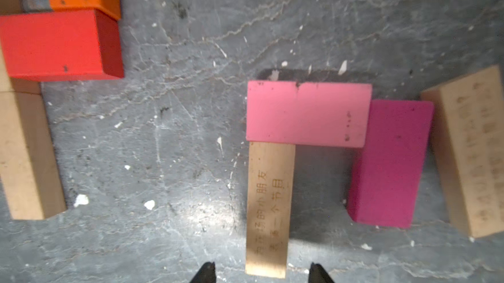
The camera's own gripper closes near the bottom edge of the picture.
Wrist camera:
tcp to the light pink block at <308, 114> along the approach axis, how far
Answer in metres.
0.033 metres
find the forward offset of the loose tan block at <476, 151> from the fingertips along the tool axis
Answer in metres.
0.023 metres
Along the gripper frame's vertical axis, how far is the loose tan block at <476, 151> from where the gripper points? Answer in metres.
up: 0.051 metres
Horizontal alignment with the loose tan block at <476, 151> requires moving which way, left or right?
right
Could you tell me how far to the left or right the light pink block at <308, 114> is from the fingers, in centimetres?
right: 2.1 centimetres
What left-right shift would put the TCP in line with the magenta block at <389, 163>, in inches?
right: 2.4 inches
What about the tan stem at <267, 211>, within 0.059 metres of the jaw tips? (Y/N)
Y
